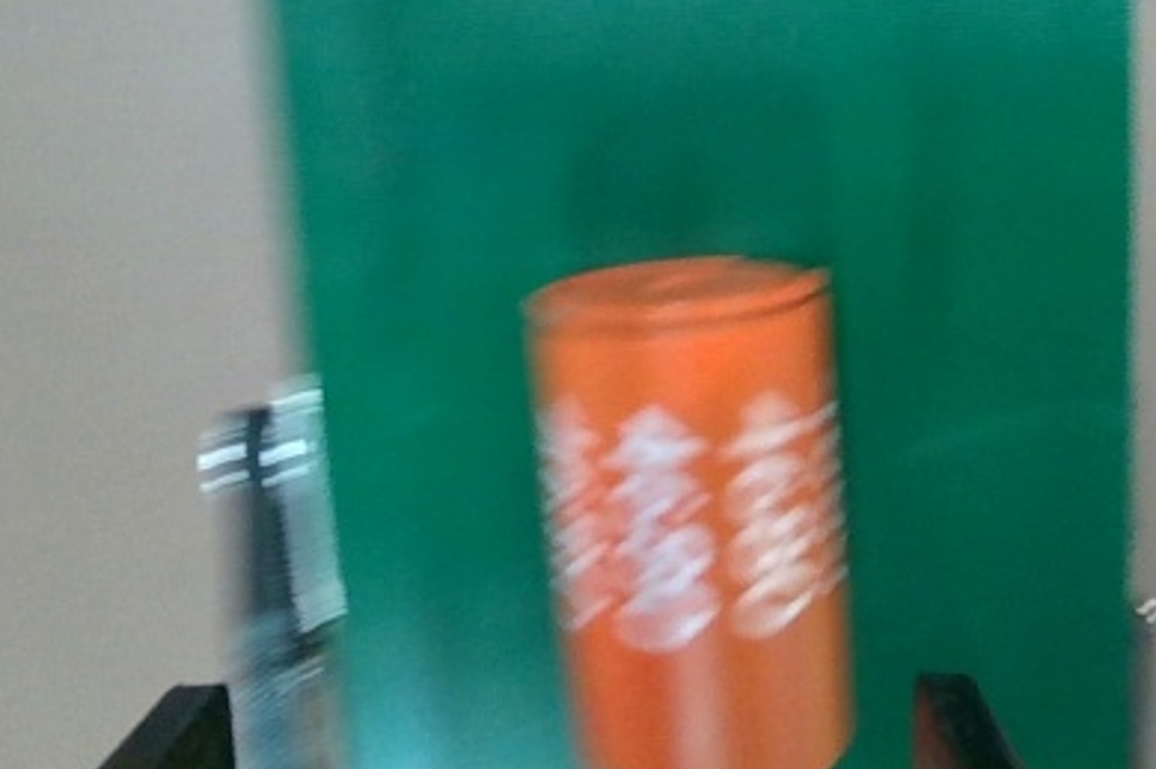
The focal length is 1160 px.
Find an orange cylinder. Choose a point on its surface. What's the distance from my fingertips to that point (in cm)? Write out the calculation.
Where the fingertips would meet: at (582, 706), depth: about 16.4 cm
Orange cylinder: at (682, 369), depth: about 18.0 cm
Forward = object depth - fingertip depth = 18.0 - 16.4 = 1.6 cm
Right of the fingertips: about 1.5 cm
Down from the fingertips: about -4.7 cm
Distance = sqrt(forward^2 + right^2 + down^2) = sqrt(1.6^2 + 1.5^2 + (-4.7)^2) = 5.2 cm
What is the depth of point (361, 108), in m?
0.20
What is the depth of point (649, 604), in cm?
19.0
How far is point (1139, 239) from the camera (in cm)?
27.6
